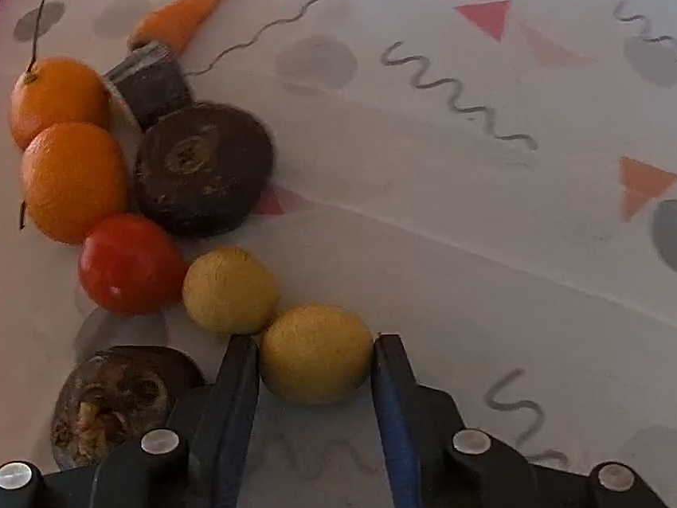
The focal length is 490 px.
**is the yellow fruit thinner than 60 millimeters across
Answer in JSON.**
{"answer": true}

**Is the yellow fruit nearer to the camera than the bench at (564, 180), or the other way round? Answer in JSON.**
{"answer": "yellow fruit"}

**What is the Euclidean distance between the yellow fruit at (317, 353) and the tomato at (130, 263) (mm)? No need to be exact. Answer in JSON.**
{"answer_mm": 56}

